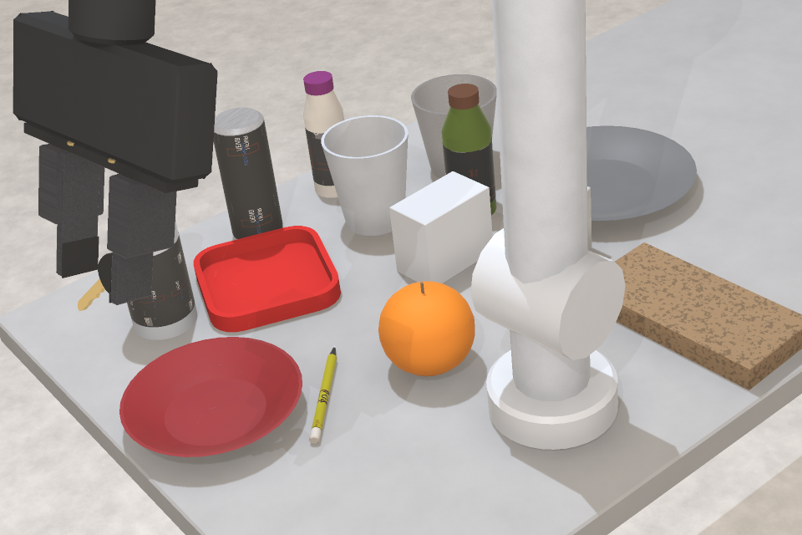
How far away from the viewer does the box @ <706, 317> sit? Say it as you would aloud.
One hundred thirteen centimetres.

How far away from the viewer does the cup @ <368, 175> sit? Say it as you would aloud.
One hundred twenty-eight centimetres.

How far away from the viewer does the bottle @ <318, 123> sit? Say it as you would aloud.
One hundred thirty-five centimetres.

How far away from the viewer does the point at <220, 66> sit? Say it as you would aloud.
Three hundred seventy-nine centimetres.

